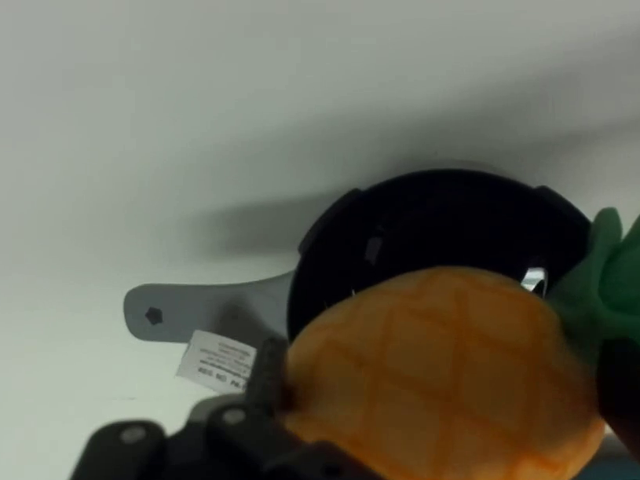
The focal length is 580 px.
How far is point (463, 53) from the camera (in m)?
0.26
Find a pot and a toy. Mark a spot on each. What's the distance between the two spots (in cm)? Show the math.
Pot: at (444, 212), depth ≈ 18.8 cm
Toy: at (444, 369), depth ≈ 14.3 cm
Gap in the image plane ≈ 4.6 cm
Depth gap = 18.8 − 14.3 = 4.5 cm
Distance = √(gap in the image plane² + depth gap²) = √(4.6² + 4.5²) = 6.4 cm
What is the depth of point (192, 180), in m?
0.29
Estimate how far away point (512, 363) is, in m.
0.14
